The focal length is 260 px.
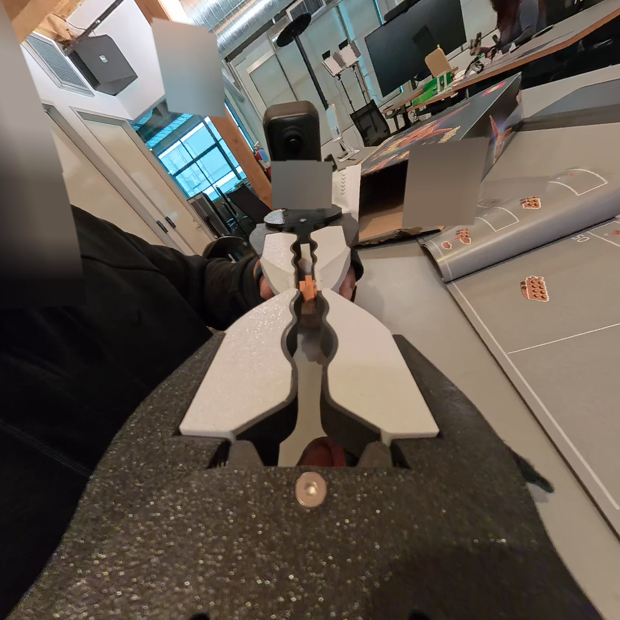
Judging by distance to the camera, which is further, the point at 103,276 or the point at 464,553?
the point at 103,276

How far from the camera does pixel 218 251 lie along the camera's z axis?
59.4cm

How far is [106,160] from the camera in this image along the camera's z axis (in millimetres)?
2703

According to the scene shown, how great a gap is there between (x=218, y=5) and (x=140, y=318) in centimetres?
504.5

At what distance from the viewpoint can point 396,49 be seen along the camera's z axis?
13.861 ft

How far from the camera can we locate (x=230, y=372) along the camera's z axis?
0.259 feet

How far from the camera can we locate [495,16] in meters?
4.230

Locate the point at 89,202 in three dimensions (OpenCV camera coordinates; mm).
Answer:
(-2003, -979, 2364)

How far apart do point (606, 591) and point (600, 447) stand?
51 mm

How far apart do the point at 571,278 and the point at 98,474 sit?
265 mm

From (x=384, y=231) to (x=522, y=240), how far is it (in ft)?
0.704

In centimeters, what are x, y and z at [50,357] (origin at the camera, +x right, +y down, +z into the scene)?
(-20.0, 3.7, 20.0)

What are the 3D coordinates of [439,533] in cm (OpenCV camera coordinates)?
(2.2, 3.8, 4.5)

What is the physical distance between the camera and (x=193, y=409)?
68 mm

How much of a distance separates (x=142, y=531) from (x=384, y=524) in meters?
0.041

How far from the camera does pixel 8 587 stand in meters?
0.130

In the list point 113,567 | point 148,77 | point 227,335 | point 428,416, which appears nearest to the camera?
point 113,567

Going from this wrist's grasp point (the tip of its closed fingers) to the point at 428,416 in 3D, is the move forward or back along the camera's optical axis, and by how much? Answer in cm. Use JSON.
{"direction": "back", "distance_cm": 7.6}

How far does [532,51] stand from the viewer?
1.745 meters

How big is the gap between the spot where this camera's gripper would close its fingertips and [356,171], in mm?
356

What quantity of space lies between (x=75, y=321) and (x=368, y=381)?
10.73 inches

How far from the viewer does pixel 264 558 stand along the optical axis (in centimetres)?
4.1

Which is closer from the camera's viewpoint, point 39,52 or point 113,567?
point 113,567

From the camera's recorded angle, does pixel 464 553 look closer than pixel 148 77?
Yes

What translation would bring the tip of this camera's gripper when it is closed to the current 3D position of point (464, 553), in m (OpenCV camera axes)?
(0.025, 0.049, -0.102)

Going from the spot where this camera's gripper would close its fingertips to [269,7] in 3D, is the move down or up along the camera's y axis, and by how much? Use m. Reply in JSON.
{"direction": "up", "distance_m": 4.399}

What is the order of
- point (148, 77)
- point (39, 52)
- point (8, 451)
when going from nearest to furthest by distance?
point (8, 451) → point (39, 52) → point (148, 77)
